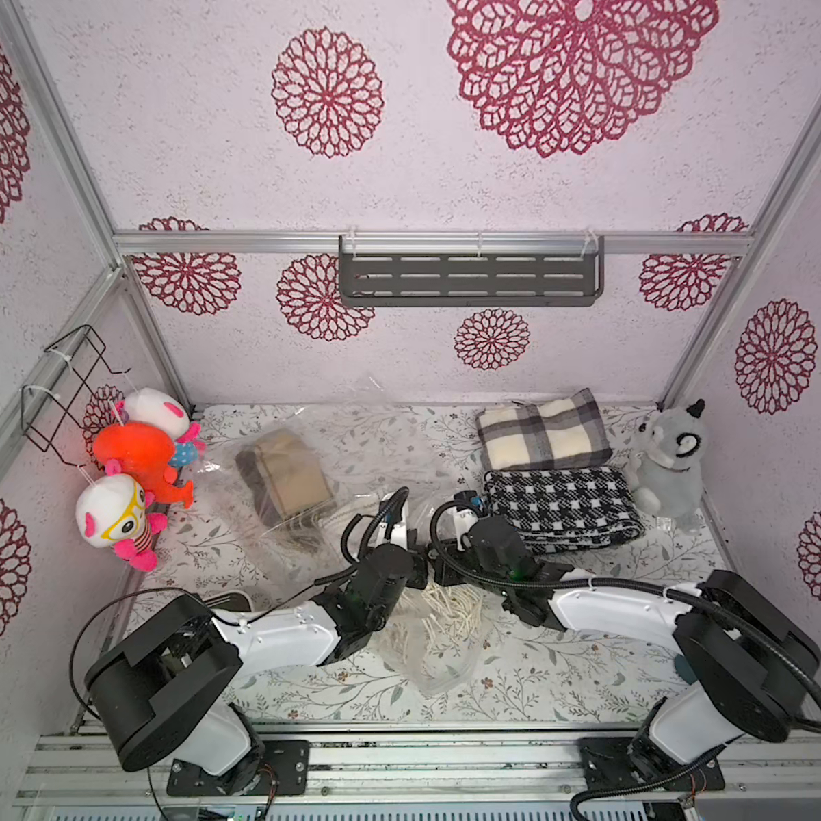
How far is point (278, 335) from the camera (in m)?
1.119
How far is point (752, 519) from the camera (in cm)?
99.7
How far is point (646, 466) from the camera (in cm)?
98.5
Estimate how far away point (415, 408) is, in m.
1.239
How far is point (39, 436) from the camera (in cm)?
72.3
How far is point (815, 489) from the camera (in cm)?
84.8
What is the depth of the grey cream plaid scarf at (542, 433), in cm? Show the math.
True span ≈ 27.2 cm
Opposite edges: (479, 443), (604, 423)
Span in pixels = √((604 - 479)² + (443 - 423)²) = 127 px
Focal length ≈ 510 px
Depth = focal length · true span / span in pixels = 510 · 27.2 / 127 = 109.2 cm
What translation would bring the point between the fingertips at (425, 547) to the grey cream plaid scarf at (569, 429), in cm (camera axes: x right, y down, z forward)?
31.8, -21.4, 21.2
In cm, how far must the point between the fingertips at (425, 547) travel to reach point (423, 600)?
9.2
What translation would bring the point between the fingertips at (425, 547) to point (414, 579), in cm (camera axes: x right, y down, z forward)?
-2.1, 3.0, -9.9
